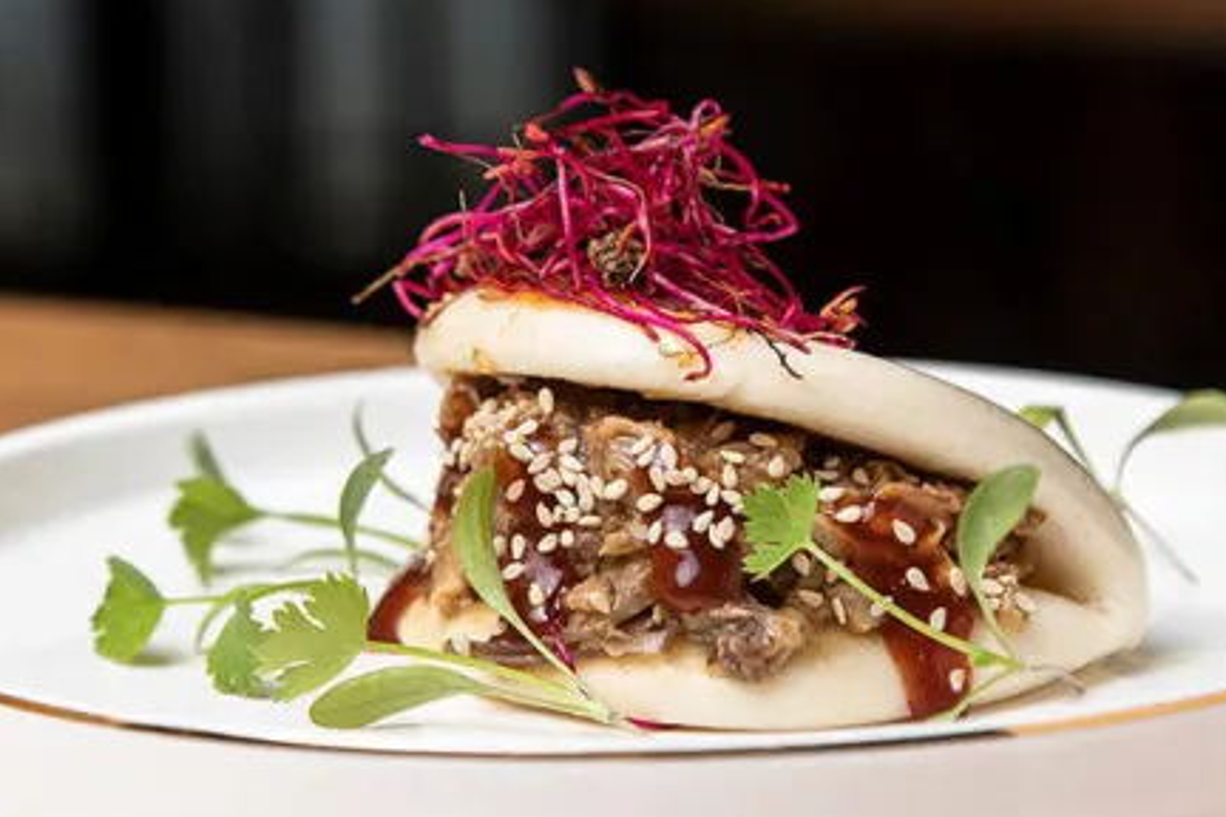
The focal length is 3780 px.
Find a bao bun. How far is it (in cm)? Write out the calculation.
Pixel: (838, 409)
Edge pixels: (418, 353), (1145, 619)
Size in pixels = sqrt((1145 - 418)**2 + (619 - 353)**2) = 774 px
True size ~ 10.4 cm
Distance = focal length * true size / size in pixels = 3780 * 10.4 / 774 = 50.8 cm
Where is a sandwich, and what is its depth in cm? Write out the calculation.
Pixel: (713, 415)
Edge pixels: (424, 239), (1042, 682)
Size in pixels = sqrt((1042 - 424)**2 + (682 - 239)**2) = 760 px
True size ~ 10.4 cm
Distance = focal length * true size / size in pixels = 3780 * 10.4 / 760 = 51.7 cm
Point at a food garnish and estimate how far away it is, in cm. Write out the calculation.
Pixel: (622, 225)
Edge pixels: (435, 219), (855, 293)
Size in pixels = sqrt((855 - 435)**2 + (293 - 219)**2) = 426 px
True size ~ 6.2 cm
Distance = focal length * true size / size in pixels = 3780 * 6.2 / 426 = 55.0 cm
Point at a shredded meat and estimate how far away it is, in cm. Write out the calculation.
Pixel: (676, 526)
Edge pixels: (438, 492), (1023, 577)
Size in pixels = sqrt((1023 - 438)**2 + (577 - 492)**2) = 591 px
True size ~ 8.1 cm
Distance = focal length * true size / size in pixels = 3780 * 8.1 / 591 = 51.8 cm
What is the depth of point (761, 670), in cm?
50.3
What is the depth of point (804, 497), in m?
0.500
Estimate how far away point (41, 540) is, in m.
0.607
